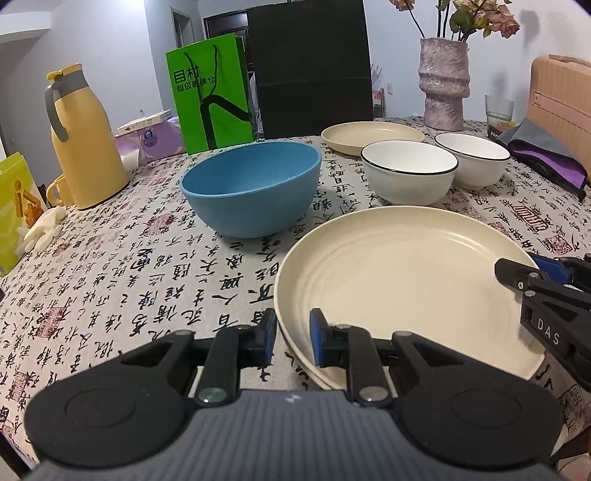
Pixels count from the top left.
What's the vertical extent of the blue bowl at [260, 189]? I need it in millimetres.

75 millimetres

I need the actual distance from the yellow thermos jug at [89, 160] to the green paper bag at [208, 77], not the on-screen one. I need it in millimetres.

330 millimetres

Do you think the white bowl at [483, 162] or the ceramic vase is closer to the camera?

The white bowl

